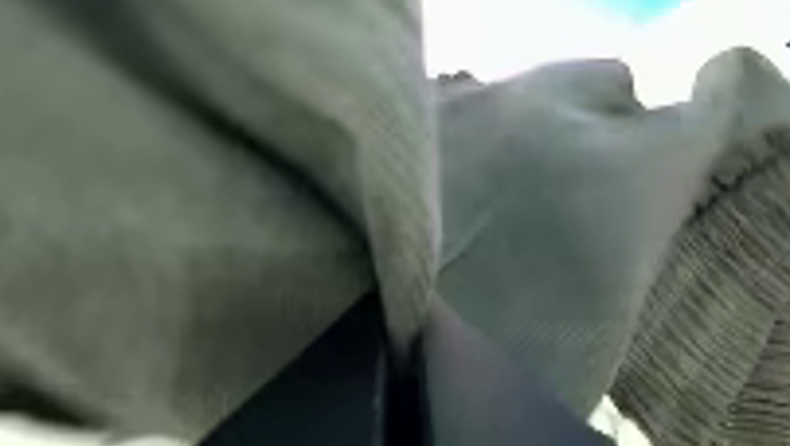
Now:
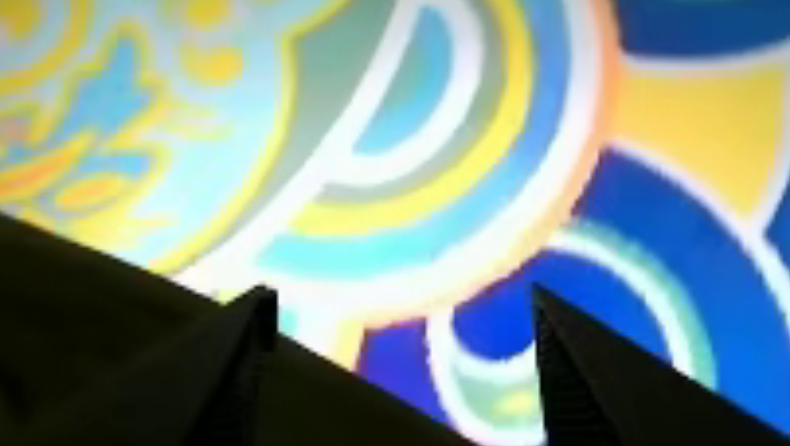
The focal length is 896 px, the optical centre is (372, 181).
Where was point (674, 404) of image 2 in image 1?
on the gripper
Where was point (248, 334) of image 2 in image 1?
on the gripper
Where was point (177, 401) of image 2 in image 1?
on the gripper
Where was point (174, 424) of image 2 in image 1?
on the gripper
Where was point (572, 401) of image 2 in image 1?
on the gripper
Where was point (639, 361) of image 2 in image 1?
on the gripper
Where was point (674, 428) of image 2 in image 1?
on the gripper
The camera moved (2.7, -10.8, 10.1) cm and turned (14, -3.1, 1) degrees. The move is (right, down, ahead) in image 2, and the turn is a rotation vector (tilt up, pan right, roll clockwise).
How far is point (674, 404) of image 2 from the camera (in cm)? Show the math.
Match in image 1: it moves with the camera, so can't triangulate
Depth by eye ≈ 11.6 cm
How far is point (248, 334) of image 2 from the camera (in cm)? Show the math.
Match in image 1: it moves with the camera, so can't triangulate
Depth by eye ≈ 14.5 cm
